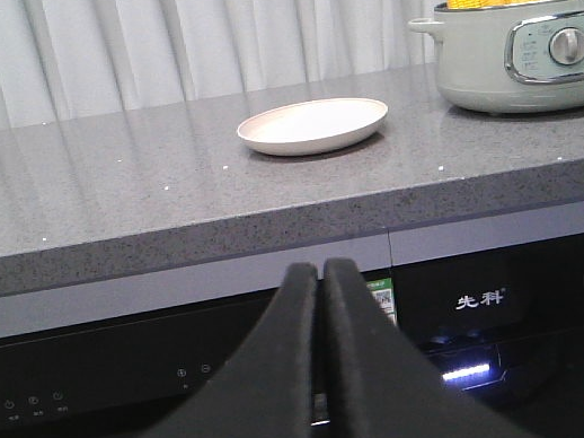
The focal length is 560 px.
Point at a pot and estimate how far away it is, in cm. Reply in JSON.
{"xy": [564, 52], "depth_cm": 61.6}
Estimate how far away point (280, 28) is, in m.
1.116
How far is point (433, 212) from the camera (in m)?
0.546
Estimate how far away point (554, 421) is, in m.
0.655
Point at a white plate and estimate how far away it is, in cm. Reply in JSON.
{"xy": [326, 124], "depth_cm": 77.0}
